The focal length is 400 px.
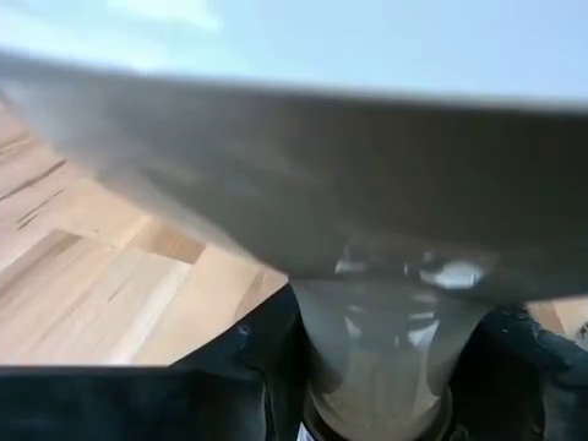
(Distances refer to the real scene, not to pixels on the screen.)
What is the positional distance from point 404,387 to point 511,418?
1.9cm

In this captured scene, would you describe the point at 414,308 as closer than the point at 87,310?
Yes

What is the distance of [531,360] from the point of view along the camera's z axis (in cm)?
5.8

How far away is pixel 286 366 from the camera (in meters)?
0.070

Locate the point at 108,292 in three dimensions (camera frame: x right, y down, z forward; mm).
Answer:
(-105, 41, 232)

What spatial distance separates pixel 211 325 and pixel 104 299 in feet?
0.198

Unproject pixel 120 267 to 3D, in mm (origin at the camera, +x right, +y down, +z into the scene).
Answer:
(-104, 29, 249)

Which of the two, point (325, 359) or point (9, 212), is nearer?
point (325, 359)

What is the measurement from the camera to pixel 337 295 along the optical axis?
64 millimetres

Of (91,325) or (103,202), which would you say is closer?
(91,325)

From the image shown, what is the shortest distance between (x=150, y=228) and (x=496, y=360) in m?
0.256

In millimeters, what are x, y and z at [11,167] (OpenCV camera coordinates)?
(-204, -39, 304)

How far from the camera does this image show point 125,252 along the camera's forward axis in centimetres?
26.0

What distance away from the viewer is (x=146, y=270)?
0.828 feet

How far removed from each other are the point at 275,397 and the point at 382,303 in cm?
2.3

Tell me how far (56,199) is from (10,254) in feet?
0.192

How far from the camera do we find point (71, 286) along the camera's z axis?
231 millimetres

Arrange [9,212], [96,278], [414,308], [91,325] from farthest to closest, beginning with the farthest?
[9,212] > [96,278] > [91,325] > [414,308]

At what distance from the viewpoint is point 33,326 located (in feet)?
0.676

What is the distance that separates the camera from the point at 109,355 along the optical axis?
0.662ft

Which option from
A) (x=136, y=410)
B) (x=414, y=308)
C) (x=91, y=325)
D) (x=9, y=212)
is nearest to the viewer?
(x=136, y=410)

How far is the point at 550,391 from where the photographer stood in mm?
52

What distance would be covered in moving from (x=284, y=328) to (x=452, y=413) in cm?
4.6
